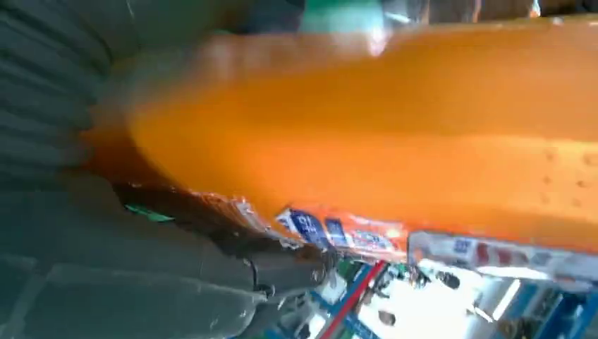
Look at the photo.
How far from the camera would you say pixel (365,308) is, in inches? It's 171.1 in away.
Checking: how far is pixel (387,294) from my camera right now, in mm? Estimated at 4245 mm.
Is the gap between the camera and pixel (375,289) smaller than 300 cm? no
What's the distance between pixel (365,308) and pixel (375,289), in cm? Just about 34.8 cm.
